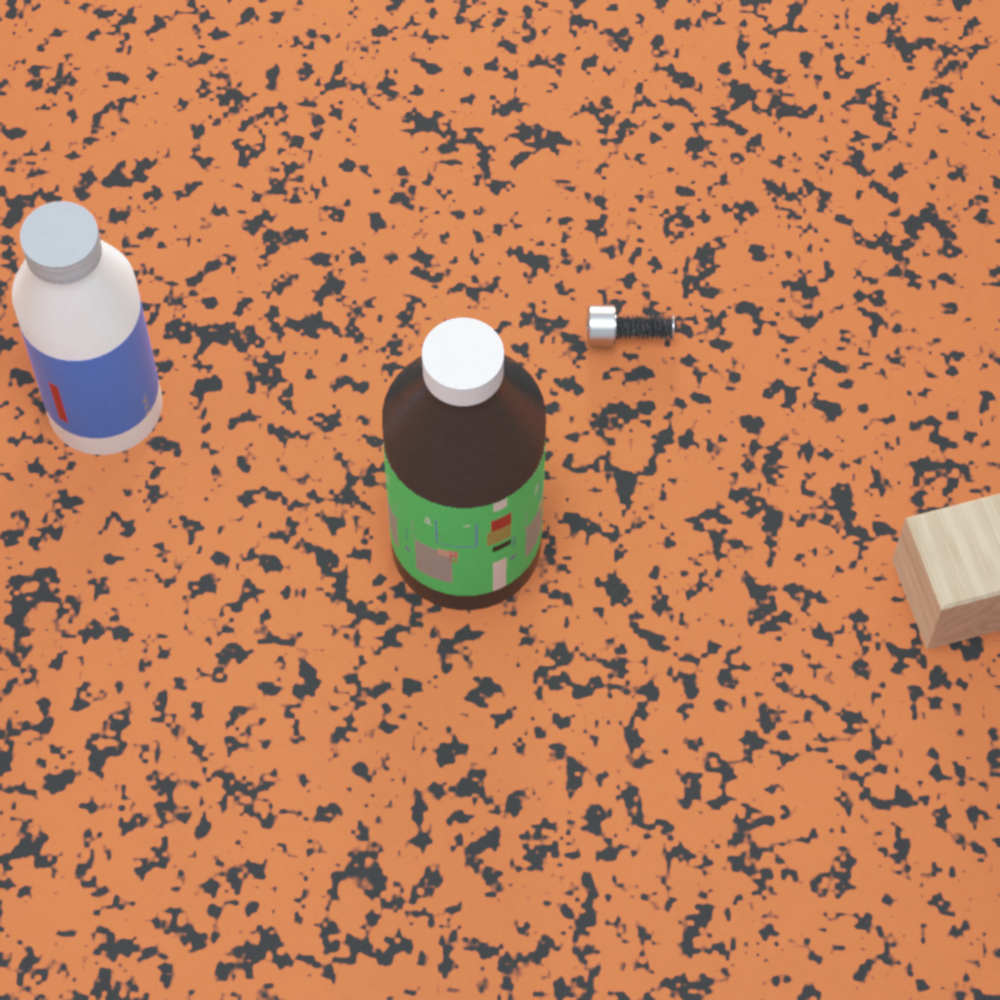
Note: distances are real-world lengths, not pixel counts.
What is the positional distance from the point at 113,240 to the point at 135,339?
0.121 meters

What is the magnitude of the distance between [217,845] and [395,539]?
14.3 centimetres

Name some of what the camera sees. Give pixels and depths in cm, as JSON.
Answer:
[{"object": "bolt", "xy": [618, 327], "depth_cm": 115.0}]

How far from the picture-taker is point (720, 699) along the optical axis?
108.6cm

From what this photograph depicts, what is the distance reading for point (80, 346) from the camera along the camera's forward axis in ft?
3.453

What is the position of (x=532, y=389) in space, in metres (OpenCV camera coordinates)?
(0.012, -0.042, 1.015)

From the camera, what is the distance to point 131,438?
113.0cm

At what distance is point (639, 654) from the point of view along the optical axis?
1.095m

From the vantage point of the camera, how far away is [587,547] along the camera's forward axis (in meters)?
1.116

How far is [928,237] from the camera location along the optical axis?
1.186 meters

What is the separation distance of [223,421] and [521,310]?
0.140 m

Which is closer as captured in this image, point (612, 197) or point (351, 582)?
point (351, 582)

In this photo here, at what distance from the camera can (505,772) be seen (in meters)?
1.071

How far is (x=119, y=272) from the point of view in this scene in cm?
105.1

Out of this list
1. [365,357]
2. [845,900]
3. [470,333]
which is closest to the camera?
[470,333]

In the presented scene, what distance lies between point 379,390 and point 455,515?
14.2 centimetres

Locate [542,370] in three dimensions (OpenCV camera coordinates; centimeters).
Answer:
(1.9, -5.6, 115.4)

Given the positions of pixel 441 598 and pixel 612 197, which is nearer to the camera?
pixel 441 598
